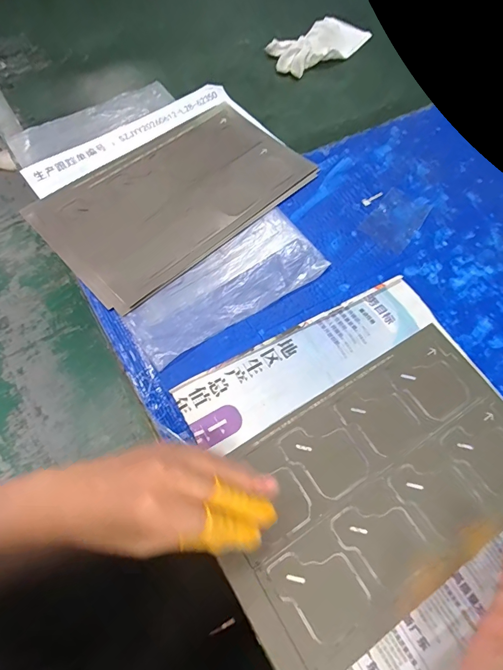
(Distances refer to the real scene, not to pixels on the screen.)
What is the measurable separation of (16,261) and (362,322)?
1.334 m

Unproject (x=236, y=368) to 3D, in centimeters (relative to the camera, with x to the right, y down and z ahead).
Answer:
(-1.4, 3.3, 36.7)

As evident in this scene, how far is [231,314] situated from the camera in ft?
1.279

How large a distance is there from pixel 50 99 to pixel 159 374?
445mm

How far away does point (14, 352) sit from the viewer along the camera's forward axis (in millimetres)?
1162

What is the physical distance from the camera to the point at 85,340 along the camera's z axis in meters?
1.188

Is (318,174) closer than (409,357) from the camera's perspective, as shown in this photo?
No

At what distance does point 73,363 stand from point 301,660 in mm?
1067

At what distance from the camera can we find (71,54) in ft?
1.872

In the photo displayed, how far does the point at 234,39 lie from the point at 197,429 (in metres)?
0.641

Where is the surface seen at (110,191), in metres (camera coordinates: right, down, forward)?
(-0.167, -0.171, 0.453)

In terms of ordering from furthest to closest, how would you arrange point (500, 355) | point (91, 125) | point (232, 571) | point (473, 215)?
point (91, 125)
point (473, 215)
point (500, 355)
point (232, 571)

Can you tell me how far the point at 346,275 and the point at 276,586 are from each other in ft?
0.998

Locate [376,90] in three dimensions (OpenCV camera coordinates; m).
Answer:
(0.190, -0.373, 0.580)

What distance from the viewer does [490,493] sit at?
331 millimetres

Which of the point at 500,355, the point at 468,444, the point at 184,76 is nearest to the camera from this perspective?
the point at 468,444

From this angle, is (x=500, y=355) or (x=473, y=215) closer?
(x=500, y=355)

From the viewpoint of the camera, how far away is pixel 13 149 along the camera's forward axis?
471 millimetres

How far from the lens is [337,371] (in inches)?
14.65

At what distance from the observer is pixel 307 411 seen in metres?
0.354

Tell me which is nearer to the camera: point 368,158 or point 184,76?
point 368,158

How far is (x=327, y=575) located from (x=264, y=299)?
0.253 metres

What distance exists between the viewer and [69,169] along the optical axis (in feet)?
1.525
